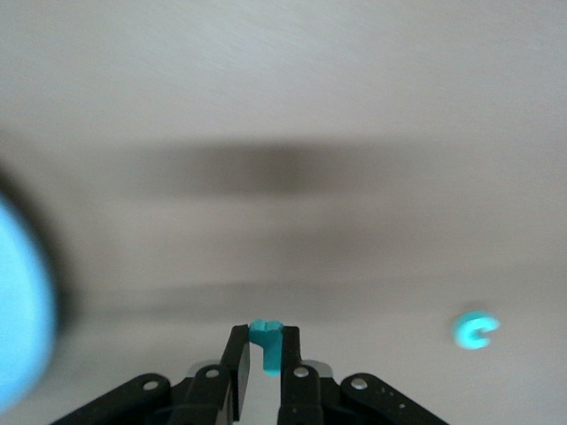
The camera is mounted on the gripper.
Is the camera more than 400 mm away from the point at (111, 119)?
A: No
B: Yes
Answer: A
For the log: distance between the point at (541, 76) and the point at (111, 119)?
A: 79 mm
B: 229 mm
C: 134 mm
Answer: B
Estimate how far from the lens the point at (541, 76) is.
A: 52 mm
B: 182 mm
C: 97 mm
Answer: B
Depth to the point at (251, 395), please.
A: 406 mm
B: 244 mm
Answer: B
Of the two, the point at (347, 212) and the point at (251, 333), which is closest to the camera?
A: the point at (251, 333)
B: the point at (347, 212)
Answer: A
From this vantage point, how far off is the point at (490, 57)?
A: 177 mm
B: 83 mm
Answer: A
